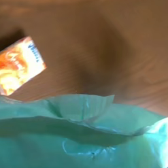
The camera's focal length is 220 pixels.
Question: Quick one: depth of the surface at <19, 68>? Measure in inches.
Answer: Roughly 11.9in.

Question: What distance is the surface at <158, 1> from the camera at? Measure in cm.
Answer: Estimated at 59.2cm.

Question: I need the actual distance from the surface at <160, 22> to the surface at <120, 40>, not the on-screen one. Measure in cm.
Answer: Somewhere around 17.6cm.

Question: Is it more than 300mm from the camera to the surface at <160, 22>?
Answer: yes

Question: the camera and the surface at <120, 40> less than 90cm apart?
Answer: yes

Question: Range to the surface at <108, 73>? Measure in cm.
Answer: Roughly 47.9cm from the viewpoint.

